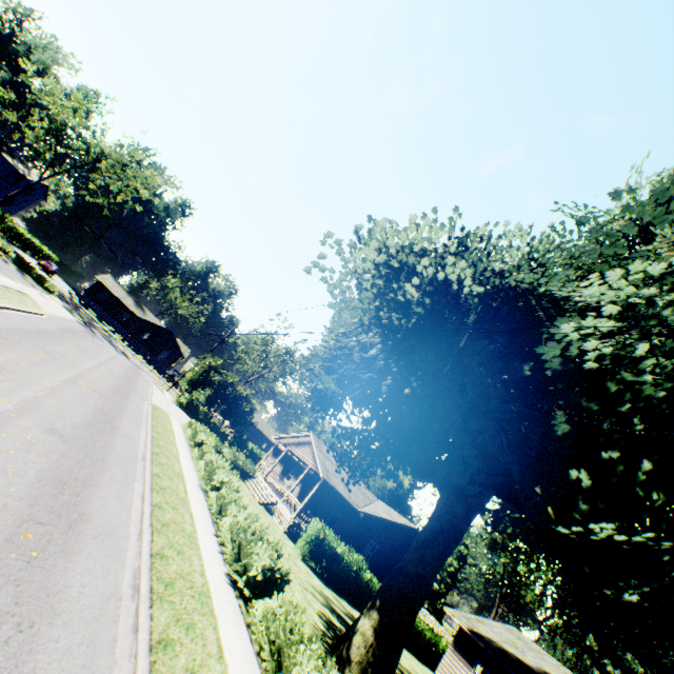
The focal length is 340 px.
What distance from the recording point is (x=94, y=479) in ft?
29.6

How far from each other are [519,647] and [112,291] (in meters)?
72.7

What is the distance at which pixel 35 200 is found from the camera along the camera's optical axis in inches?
2660

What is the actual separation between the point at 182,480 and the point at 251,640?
8.21 m

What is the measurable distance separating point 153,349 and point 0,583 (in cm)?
6962

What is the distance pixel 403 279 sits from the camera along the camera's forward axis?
11.8 meters

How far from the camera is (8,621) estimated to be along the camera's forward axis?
4.26 m

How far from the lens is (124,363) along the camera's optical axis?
108 feet

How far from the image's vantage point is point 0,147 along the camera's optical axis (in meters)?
58.6

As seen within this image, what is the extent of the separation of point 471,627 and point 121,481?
77.4 ft

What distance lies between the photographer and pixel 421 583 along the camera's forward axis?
12148 millimetres

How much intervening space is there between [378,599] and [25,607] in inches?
438

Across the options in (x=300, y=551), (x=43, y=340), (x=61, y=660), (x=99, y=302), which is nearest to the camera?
(x=61, y=660)

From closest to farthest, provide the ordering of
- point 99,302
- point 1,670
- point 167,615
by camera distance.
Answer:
1. point 1,670
2. point 167,615
3. point 99,302

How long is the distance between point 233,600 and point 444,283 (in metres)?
10.6

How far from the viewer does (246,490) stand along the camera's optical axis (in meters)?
26.5

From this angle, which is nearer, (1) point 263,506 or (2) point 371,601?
(2) point 371,601

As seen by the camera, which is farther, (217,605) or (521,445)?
(521,445)

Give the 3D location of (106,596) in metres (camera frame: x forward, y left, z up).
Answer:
(5.91, 4.04, -4.55)

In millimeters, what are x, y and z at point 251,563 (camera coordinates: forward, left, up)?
(10180, 2593, -6855)

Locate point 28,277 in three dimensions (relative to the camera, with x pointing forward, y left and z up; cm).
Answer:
(3156, 2885, 557)

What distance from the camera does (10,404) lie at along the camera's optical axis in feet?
29.0
